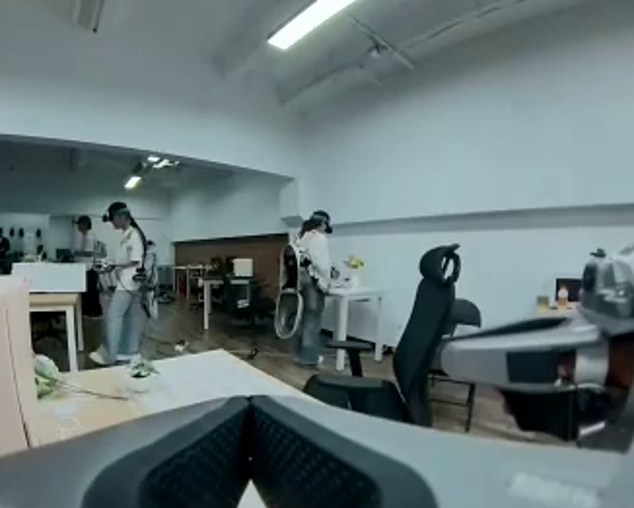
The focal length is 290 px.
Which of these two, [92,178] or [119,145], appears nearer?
[119,145]

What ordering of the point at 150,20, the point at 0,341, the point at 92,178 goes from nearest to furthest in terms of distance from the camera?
the point at 0,341 → the point at 150,20 → the point at 92,178

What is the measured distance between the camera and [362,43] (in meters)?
2.711

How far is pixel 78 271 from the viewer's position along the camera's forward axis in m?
1.886

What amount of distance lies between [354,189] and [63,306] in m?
3.037

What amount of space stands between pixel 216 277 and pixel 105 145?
239.7 centimetres

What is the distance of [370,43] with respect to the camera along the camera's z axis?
2672mm

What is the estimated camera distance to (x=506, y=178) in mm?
2358

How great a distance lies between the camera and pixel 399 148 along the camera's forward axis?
2976 millimetres

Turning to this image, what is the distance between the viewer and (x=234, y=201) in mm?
5069

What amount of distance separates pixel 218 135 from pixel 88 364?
278.1cm

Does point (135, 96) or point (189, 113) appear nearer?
point (135, 96)

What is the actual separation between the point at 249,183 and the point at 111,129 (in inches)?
105.77

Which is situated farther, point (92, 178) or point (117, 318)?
point (92, 178)

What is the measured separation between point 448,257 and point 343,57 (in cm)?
270.2

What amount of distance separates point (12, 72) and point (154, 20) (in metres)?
1.471

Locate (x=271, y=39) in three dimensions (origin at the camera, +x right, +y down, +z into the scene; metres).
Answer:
(-0.285, -1.716, 2.041)

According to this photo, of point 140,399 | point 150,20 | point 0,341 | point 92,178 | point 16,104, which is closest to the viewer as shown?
point 0,341

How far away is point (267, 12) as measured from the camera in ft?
7.728

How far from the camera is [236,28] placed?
2.525 metres

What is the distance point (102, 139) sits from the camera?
2.114m

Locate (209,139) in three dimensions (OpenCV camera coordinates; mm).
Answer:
(-1130, -1268, 2925)

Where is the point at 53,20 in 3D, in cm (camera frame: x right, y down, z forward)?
(-234.0, -230.3, 161.9)
